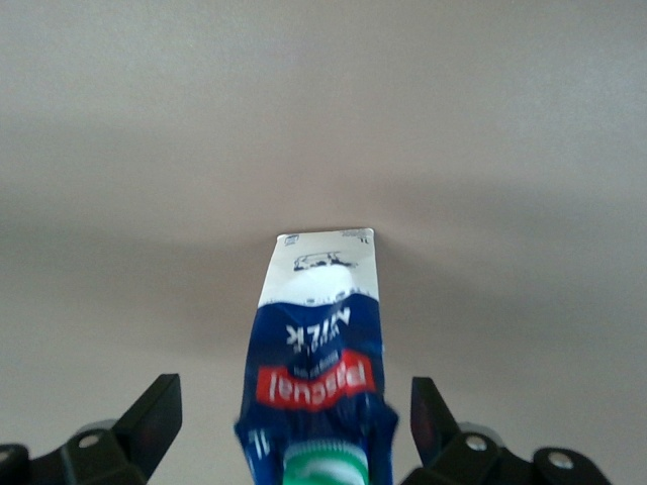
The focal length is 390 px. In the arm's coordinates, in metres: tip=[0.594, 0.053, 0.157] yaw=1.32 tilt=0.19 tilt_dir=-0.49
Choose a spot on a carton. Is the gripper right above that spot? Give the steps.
Carton: at (318, 332)
Going straight down, the gripper lands at: (300, 386)
Offset right in the image ≈ 0.008 m
Offset up in the image ≈ 0.021 m
Image right, in the arm's axes = (cos(yaw), sin(yaw)) = (cos(1.32), sin(1.32)) = (0.248, 0.969)
Image up, in the arm's axes = (-sin(yaw), cos(yaw)) = (-0.969, 0.248)
Move = offset right × image right + offset up × image up = 0.008 × (0.248, 0.969) + 0.021 × (-0.969, 0.248) = (-0.018, 0.013) m
Goal = tip + move = (0.594, 0.053) + (-0.018, 0.013) = (0.576, 0.066) m
Length of the move = √((-0.018)² + 0.013²) = 0.022 m
Lined up (within 0.02 m)? 0.022 ≥ 0.02, so no
